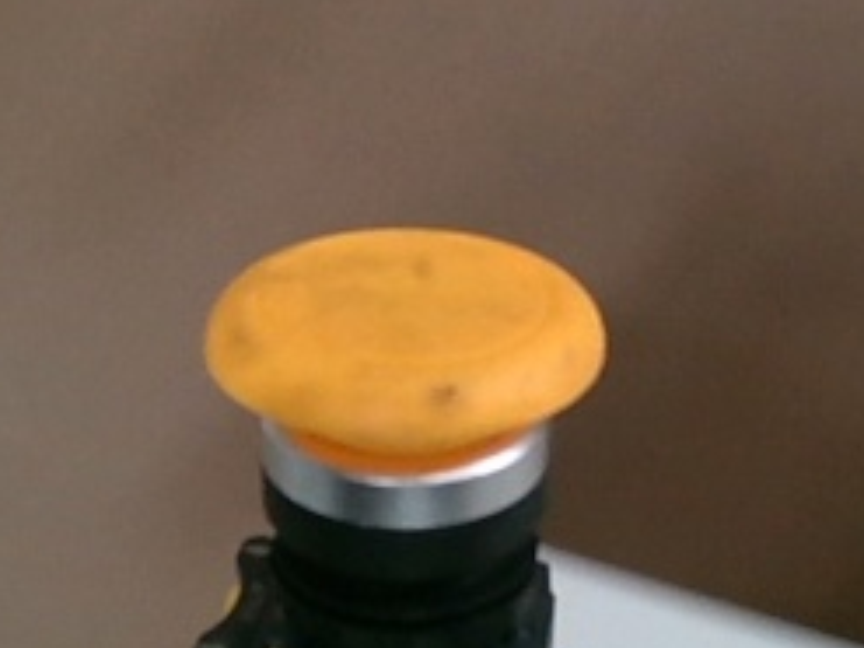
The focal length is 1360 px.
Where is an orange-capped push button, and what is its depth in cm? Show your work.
Position in the image: (397, 348)
Edges: (208, 350), (603, 350)
Size in the image = 603 - 208 = 395 px
Physical size: about 4.0 cm
Depth = focal length * physical size / size in the image = 1360 * 4.0 / 395 = 13.8 cm
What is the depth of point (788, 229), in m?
0.477
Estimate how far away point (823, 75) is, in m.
0.459
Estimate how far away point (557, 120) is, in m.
0.478
